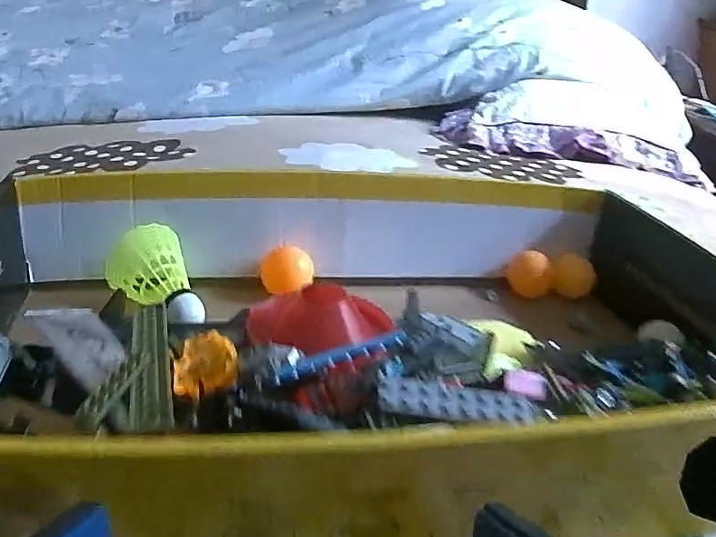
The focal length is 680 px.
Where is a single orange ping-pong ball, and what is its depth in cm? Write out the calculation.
Pixel: (287, 268)
Endpoints: (258, 274), (313, 263)
Apparent size = sqrt((313 - 258)^2 + (274 - 263)^2) = 56 px
Actual size ≈ 4.3 cm
Depth = focal length * actual size / apparent size = 680 * 4.3 / 56 = 52.2 cm
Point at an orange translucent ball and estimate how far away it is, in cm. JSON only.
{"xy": [207, 362], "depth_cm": 26.4}
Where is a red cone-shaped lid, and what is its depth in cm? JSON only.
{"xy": [318, 322], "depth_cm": 30.5}
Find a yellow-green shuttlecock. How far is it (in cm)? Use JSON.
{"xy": [151, 268], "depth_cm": 46.7}
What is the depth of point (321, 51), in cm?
120.7
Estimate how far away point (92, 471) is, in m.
0.214
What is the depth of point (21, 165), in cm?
90.6
